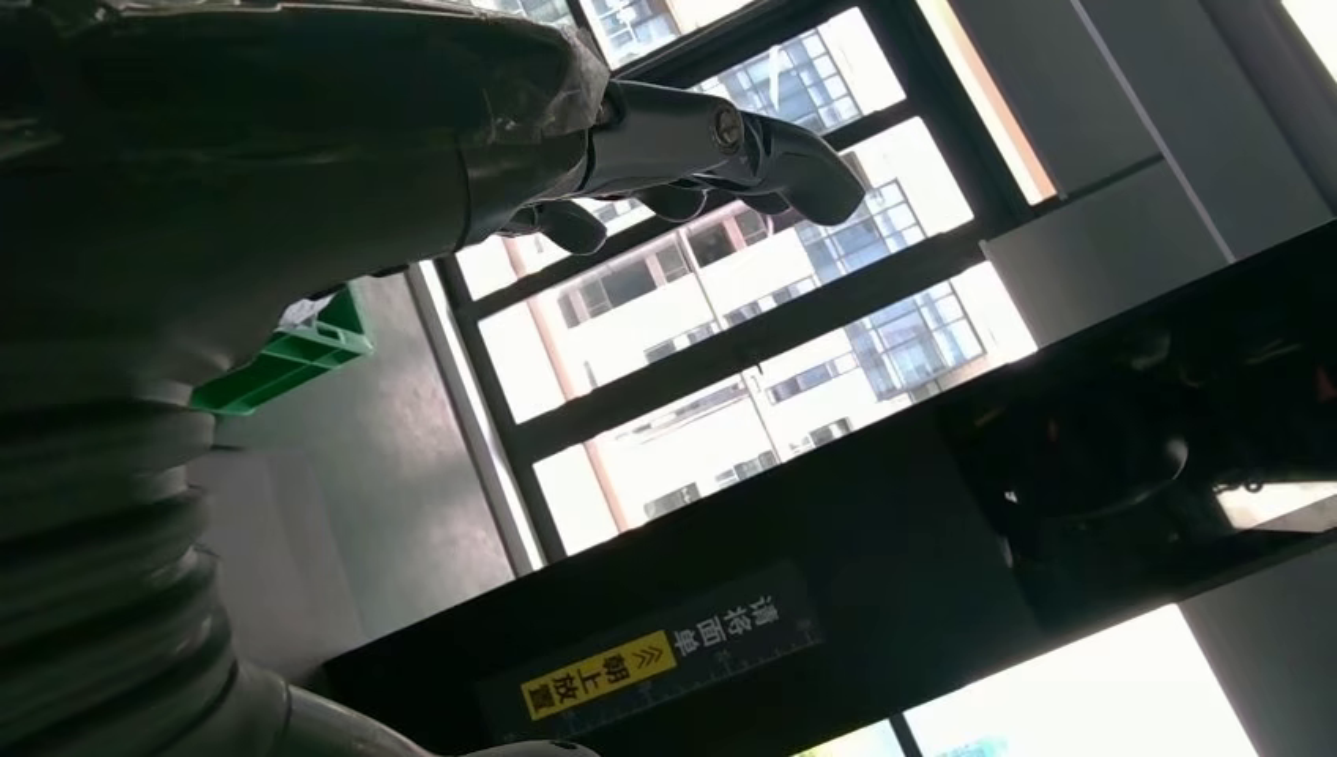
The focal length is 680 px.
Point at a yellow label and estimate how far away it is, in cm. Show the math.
Position in the image: (642, 658)
Endpoints: (527, 703), (671, 647)
Apparent size = √((671 - 527)² + (703 - 647)²) = 155 px
Physical size ≈ 8.2 cm
Distance from the camera = focal length × physical size / apparent size = 680 × 8.2 / 155 = 36.0 cm
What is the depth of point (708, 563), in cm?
35.1
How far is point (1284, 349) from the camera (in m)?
0.32
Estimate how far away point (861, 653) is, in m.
0.33
